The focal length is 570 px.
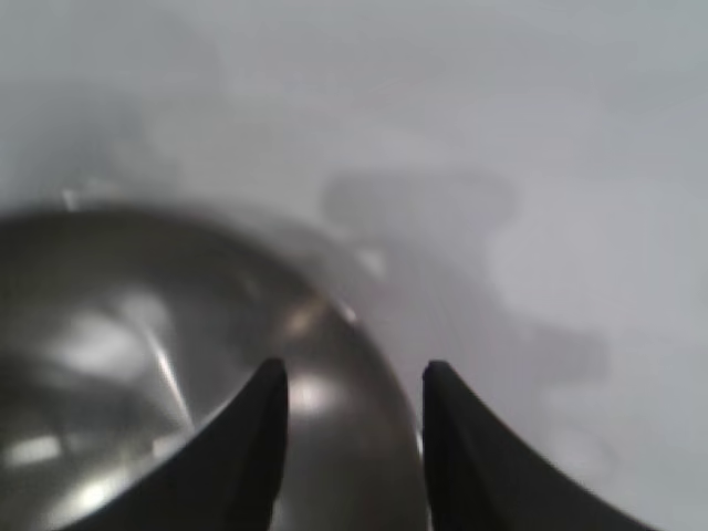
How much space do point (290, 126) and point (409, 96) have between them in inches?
2.67

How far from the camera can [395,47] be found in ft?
1.029

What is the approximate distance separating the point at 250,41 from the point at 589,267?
0.222m

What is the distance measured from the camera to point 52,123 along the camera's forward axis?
0.332m

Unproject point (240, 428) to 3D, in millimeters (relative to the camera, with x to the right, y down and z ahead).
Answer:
(-19, 28, 91)

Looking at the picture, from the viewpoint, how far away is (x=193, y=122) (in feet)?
1.063

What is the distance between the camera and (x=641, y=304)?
0.948 feet

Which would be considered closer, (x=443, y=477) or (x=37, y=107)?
(x=443, y=477)

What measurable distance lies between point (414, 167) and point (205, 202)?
118 mm

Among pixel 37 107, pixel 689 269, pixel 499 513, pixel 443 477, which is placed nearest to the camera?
pixel 499 513

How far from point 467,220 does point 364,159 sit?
65 millimetres

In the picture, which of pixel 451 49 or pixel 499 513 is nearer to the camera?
pixel 499 513

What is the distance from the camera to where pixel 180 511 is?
6.8 centimetres

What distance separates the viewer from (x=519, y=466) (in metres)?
0.082

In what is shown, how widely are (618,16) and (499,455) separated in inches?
11.49

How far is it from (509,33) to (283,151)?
0.137 metres

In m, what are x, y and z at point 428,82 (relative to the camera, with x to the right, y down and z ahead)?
(0.039, -0.093, 0.310)

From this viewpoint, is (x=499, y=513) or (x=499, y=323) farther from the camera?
(x=499, y=323)

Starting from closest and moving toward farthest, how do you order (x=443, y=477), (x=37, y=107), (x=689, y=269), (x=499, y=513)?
(x=499, y=513), (x=443, y=477), (x=689, y=269), (x=37, y=107)

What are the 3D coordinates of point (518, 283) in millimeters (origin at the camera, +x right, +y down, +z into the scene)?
(84, 16, 296)

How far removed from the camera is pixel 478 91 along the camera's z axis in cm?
30.6

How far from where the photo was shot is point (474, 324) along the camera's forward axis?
0.298m

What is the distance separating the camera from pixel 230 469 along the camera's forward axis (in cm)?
7.9
